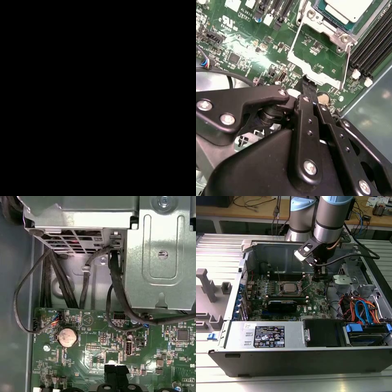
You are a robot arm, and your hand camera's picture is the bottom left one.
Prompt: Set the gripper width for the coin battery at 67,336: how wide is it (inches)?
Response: 0.8 inches.

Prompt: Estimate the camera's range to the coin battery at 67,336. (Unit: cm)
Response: 20.5 centimeters.

